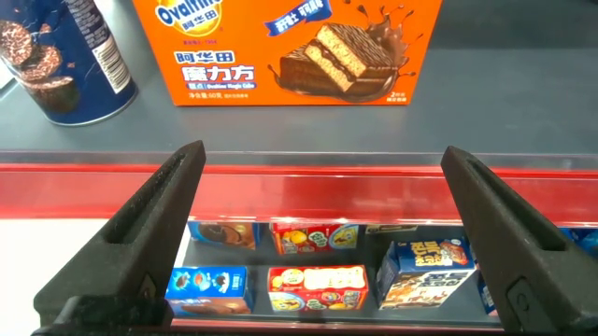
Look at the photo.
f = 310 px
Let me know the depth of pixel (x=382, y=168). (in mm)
Roughly 188 mm
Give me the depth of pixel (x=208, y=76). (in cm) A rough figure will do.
Roughly 22 cm
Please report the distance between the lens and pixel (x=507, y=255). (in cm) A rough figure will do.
Roughly 9 cm
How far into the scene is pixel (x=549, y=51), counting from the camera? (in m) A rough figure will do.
Roughly 0.27 m
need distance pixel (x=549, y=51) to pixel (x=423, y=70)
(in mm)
Roughly 122 mm
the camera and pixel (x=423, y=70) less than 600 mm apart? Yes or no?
Yes
